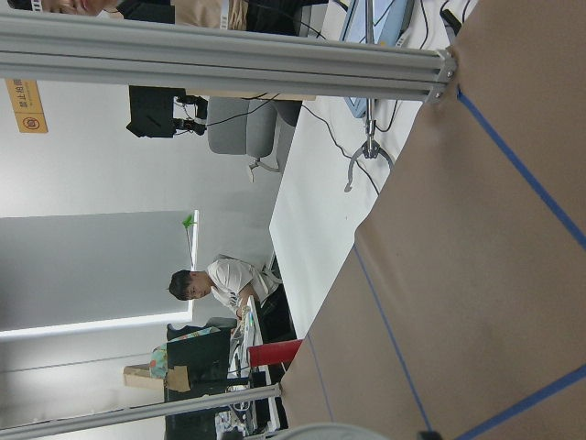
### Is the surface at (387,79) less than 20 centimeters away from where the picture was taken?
no

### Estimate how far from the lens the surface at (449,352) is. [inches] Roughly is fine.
24

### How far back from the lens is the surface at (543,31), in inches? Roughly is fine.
18

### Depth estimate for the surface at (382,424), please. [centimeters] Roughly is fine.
81

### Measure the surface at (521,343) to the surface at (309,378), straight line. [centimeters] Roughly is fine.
79

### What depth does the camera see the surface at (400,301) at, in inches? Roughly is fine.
29

